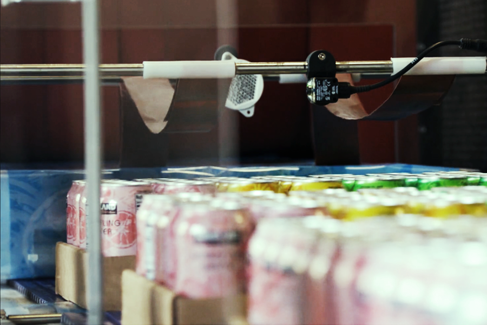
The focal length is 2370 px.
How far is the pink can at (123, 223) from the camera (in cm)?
277.1
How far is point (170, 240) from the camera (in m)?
2.61
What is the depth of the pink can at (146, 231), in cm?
266.3
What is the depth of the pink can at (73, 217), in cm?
285.3
